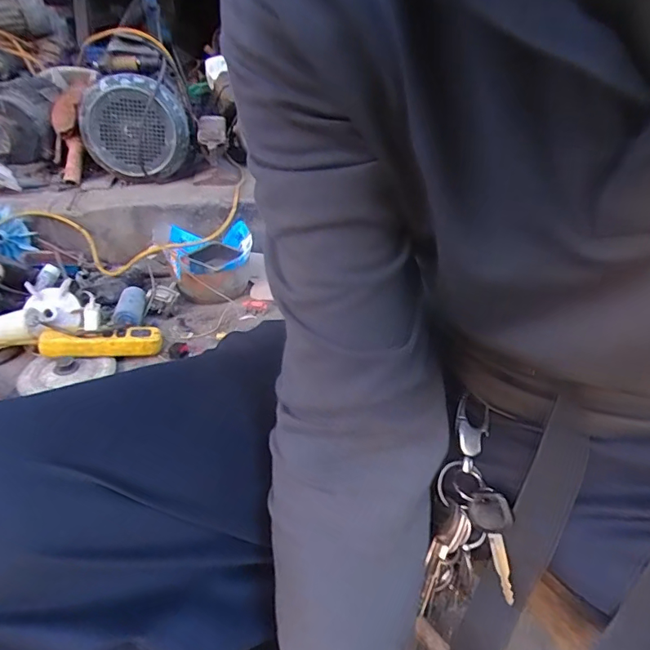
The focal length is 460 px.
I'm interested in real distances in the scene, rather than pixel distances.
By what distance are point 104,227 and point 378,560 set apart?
1.065 metres

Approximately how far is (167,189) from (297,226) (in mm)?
1077

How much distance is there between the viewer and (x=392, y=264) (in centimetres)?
23.7

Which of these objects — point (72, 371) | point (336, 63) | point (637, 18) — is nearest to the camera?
point (637, 18)

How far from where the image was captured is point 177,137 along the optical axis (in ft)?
3.789

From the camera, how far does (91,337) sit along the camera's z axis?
802mm

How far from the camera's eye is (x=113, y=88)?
1071 millimetres

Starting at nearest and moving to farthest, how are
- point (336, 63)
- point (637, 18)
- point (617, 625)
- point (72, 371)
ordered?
point (637, 18) → point (336, 63) → point (617, 625) → point (72, 371)

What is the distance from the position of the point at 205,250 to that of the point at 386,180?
2.918ft

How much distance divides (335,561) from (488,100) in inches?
9.34

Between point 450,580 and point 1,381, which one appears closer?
point 450,580

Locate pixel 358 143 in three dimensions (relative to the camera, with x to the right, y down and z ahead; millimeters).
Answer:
(16, -86, 218)

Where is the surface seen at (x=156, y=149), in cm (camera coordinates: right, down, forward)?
(-41.3, -43.1, 112.9)

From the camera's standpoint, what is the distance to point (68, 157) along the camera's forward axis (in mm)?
1141

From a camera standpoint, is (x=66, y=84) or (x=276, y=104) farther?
(x=66, y=84)

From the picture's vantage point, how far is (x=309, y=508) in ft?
0.837

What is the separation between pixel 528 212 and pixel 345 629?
0.234 m

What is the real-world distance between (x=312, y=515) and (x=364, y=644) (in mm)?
76

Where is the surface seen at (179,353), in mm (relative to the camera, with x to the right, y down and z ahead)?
(-266, 51, 841)

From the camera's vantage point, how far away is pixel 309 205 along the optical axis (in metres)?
0.226

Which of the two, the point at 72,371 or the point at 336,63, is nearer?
the point at 336,63

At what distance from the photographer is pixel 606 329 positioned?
0.790 ft

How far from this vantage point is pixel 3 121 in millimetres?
1060
